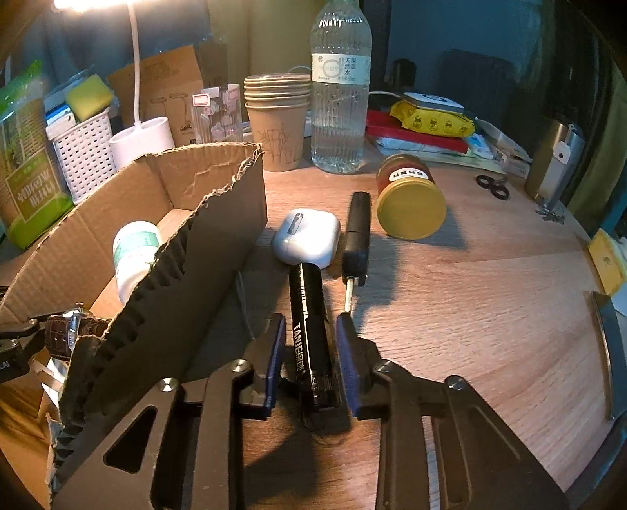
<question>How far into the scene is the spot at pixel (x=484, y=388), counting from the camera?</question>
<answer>The spot at pixel (x=484, y=388) sits about 10.4 centimetres away.</answer>
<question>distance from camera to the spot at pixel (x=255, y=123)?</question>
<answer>Roughly 22.8 centimetres from the viewpoint.</answer>
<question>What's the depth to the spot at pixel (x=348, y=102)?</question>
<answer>The depth is 20.7 centimetres.</answer>
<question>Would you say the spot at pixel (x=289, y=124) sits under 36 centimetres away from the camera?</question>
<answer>Yes.</answer>
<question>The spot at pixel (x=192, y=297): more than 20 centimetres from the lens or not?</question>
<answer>No.</answer>
